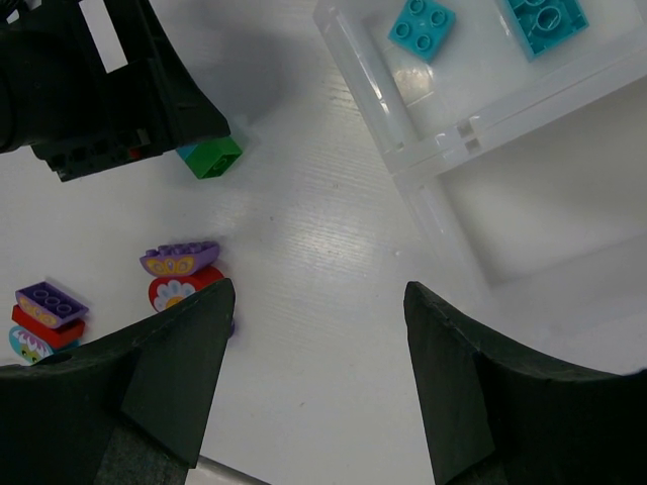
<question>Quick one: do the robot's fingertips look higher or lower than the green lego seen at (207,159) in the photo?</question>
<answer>In the photo, the robot's fingertips appear lower than the green lego seen at (207,159).</answer>
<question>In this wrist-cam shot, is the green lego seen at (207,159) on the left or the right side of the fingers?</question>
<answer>Going by the photo, left.</answer>
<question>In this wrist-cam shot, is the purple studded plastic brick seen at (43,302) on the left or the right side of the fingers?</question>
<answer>Going by the photo, left.</answer>
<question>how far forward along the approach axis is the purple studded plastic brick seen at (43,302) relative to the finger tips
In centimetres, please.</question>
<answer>The purple studded plastic brick seen at (43,302) is 13.3 centimetres ahead.</answer>
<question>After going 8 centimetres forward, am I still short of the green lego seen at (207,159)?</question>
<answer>yes</answer>
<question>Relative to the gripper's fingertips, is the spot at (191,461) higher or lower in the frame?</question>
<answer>The spot at (191,461) is lower in the frame.</answer>
